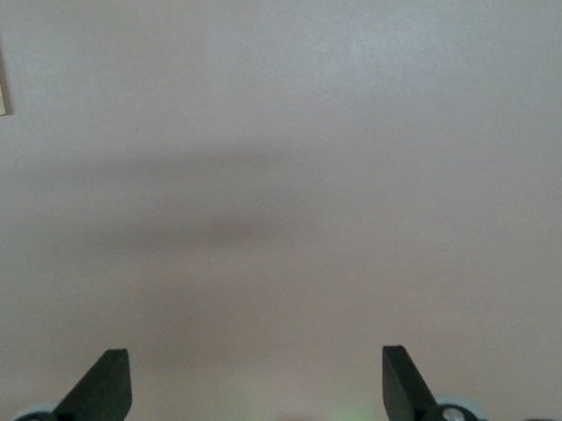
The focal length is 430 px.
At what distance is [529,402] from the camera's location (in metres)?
0.715

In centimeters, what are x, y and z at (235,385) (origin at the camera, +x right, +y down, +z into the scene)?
(-7.6, 29.1, 72.2)

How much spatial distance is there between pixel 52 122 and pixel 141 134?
12.8 cm

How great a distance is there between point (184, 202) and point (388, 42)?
0.368 m

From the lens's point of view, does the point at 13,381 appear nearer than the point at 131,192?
No

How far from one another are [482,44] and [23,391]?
90.6cm

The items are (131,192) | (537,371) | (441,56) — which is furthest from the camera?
(537,371)

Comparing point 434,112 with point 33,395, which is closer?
point 434,112

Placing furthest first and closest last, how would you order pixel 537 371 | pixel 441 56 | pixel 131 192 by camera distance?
pixel 537 371, pixel 131 192, pixel 441 56

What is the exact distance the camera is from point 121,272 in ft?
2.205

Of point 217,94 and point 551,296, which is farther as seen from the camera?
point 551,296

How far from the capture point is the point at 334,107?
0.596 metres

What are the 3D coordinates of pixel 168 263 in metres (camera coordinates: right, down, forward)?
(-0.173, 0.082, 0.666)

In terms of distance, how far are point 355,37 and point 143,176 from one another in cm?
36.0

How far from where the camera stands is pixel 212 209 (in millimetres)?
640

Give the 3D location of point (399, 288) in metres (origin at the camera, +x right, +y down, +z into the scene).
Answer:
(0.185, 0.122, 0.666)

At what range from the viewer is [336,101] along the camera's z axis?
1.946ft

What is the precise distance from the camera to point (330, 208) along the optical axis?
2.083 ft

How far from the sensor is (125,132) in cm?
61.3

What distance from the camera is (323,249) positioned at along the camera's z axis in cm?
65.2

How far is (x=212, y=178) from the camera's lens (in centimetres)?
62.8

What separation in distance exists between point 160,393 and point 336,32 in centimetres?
63.8

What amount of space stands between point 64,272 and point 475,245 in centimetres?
63.5
